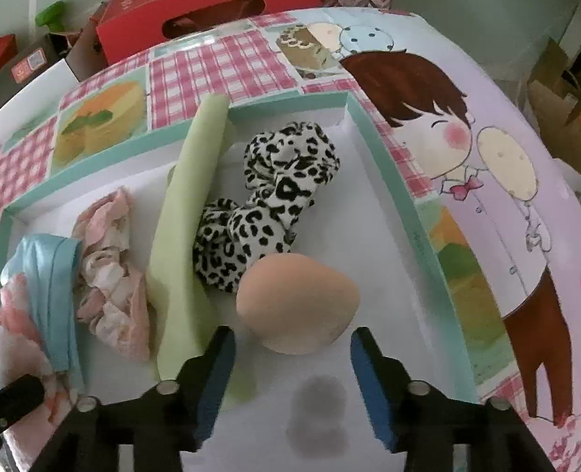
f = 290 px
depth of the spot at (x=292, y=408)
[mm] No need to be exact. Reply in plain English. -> The distance from the camera to the spot at (x=292, y=408) is 119 millimeters.
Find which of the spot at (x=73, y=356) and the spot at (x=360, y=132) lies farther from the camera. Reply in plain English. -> Seen from the camera, of the spot at (x=73, y=356) and the spot at (x=360, y=132) the further one is the spot at (x=360, y=132).
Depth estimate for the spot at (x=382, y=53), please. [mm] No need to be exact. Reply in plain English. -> Measured from the camera, the spot at (x=382, y=53) is 219 millimeters away.
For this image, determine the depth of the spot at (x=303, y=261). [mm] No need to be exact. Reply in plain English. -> In camera coordinates, the spot at (x=303, y=261) has a depth of 106 millimeters.
